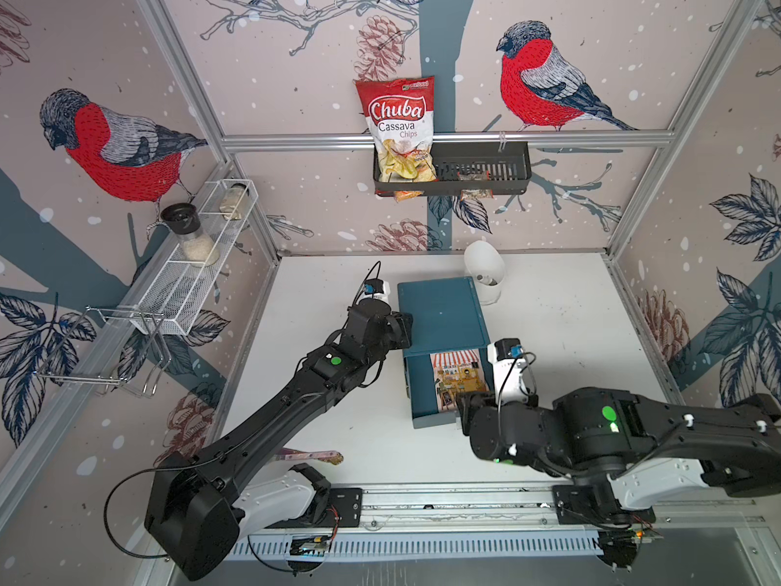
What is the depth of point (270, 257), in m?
1.240
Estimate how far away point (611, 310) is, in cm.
107.6
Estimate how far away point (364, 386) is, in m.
0.634
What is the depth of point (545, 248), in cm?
127.7
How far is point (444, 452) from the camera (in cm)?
82.2
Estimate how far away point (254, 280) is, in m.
1.175
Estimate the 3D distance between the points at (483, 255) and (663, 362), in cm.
59.6
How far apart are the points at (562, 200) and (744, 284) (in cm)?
53.4
